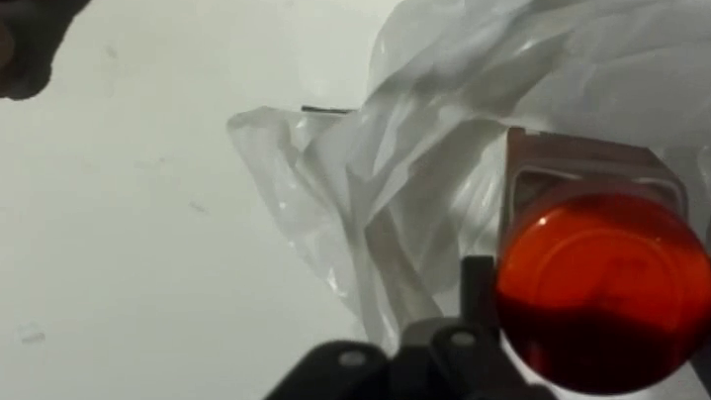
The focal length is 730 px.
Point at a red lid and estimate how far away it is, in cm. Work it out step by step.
Location: (603, 271)
Edges: (599, 193), (612, 393)
Size in the image = √((612 - 599)² + (393 - 193)²) = 200 px
Physical size ≈ 4.2 cm
Distance from the camera = focal length · physical size / size in the image = 730 · 4.2 / 200 = 15.3 cm
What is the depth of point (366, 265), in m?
0.192
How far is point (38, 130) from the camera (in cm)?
27.0
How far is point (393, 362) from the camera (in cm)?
12.5
